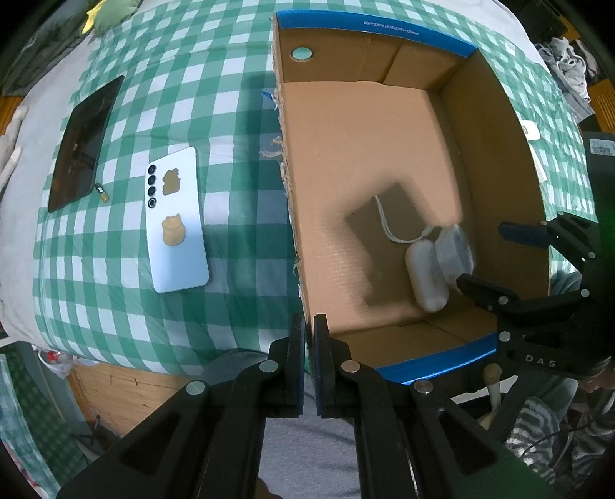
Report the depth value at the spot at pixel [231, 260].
Depth: 23.6 centimeters.
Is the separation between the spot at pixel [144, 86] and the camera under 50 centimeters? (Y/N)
Y.
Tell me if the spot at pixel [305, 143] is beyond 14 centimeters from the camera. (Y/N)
Y.
